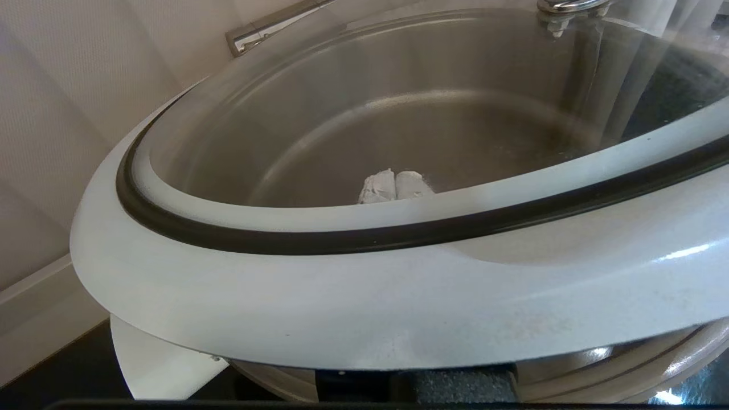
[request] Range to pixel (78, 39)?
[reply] Approximately 27.6 centimetres.
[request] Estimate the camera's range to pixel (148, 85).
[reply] Approximately 31.7 centimetres.
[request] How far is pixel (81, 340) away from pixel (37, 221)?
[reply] Approximately 10.9 centimetres.
